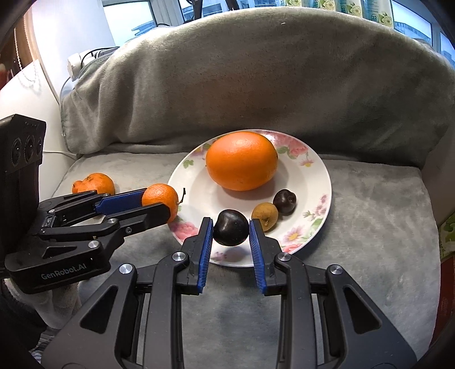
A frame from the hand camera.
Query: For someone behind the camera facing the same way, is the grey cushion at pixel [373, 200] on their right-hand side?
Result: Yes.
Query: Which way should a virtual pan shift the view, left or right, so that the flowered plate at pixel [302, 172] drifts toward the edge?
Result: Left.
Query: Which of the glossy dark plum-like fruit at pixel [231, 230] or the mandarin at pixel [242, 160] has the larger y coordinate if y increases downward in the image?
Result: The glossy dark plum-like fruit.
